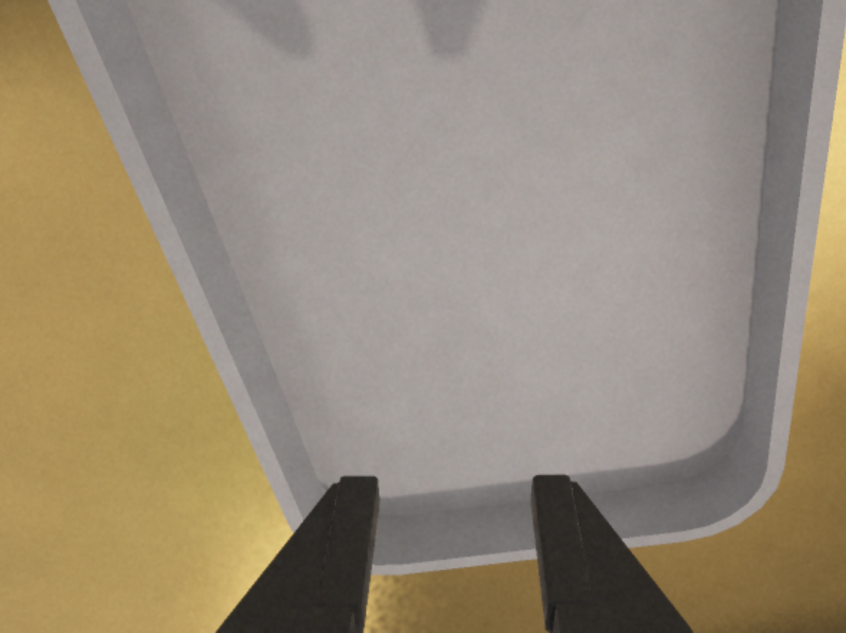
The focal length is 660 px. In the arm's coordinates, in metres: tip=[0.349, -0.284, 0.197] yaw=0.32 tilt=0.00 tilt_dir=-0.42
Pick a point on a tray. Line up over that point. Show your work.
Tray: at (481, 211)
Where the gripper would land: (455, 248)
Offset right in the picture ≈ 0.009 m
Offset up in the picture ≈ 0.013 m
Picture right, in the arm's axes = (cos(yaw), sin(yaw)) = (cos(0.32), sin(0.32)) = (0.949, 0.315)
Picture up, in the arm's axes = (-sin(yaw), cos(yaw)) = (-0.315, 0.949)
Move = offset right × picture right + offset up × picture up = 0.009 × (0.949, 0.315) + 0.013 × (-0.315, 0.949) = (0.004, 0.015) m
Target = tip + move = (0.349, -0.284) + (0.004, 0.015) = (0.353, -0.269) m
Length of the move = √(0.004² + 0.015²) = 0.016 m
Lined up to begin with (within 0.02 m)? 0.016 < 0.02, so yes
